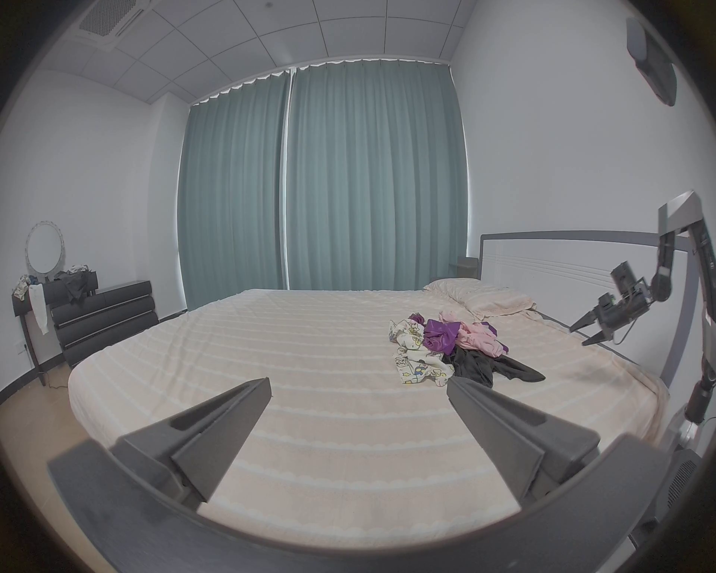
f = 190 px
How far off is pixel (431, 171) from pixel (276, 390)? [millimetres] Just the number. 2009
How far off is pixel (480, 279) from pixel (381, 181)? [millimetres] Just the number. 1232
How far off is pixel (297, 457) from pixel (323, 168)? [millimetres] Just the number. 2003
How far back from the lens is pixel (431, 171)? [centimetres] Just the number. 160.7
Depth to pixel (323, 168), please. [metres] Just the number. 1.653
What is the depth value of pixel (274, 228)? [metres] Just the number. 1.793
